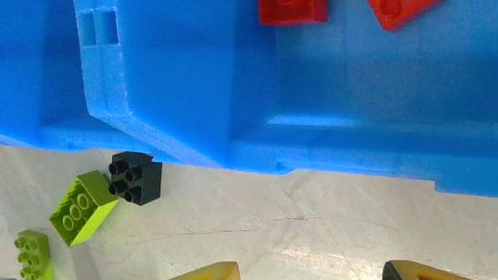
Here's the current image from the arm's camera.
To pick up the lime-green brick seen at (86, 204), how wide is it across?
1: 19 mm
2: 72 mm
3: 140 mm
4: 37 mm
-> 4: 37 mm
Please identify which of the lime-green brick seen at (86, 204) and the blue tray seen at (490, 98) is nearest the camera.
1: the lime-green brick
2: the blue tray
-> 2: the blue tray
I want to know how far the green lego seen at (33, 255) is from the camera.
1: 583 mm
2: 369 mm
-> 2: 369 mm
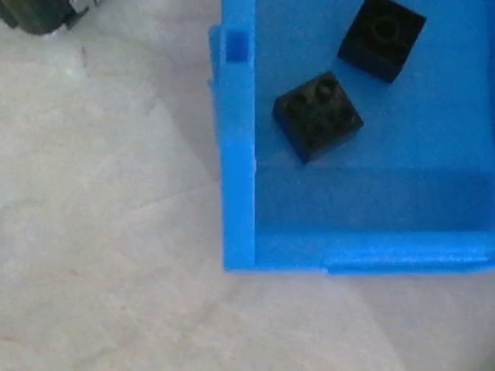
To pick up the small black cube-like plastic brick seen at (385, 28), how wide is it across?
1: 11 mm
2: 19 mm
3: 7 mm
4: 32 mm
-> 4: 32 mm
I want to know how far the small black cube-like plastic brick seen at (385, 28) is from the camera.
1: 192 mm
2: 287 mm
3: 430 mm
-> 2: 287 mm
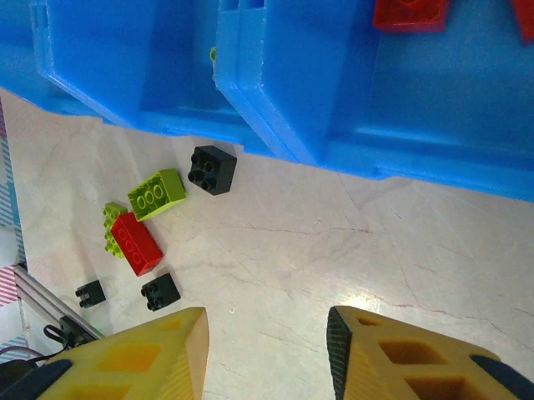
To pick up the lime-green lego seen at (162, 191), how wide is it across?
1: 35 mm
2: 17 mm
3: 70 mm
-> 1: 35 mm
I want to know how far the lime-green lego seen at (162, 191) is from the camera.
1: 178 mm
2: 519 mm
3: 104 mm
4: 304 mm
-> 4: 304 mm
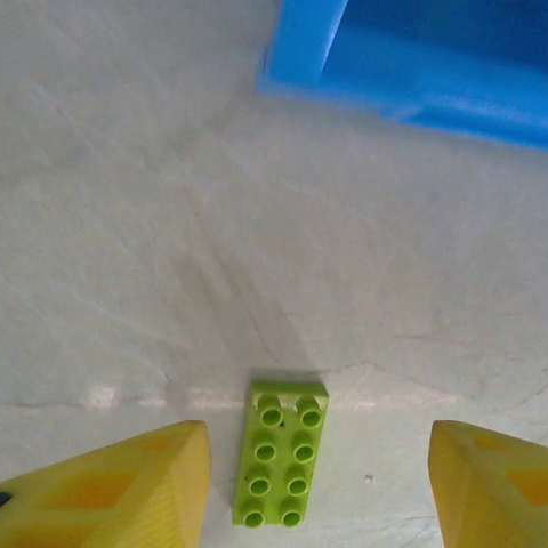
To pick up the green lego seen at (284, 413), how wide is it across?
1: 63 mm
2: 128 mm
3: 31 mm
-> 3: 31 mm
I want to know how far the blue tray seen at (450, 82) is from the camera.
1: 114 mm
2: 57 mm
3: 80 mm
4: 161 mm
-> 1: 114 mm
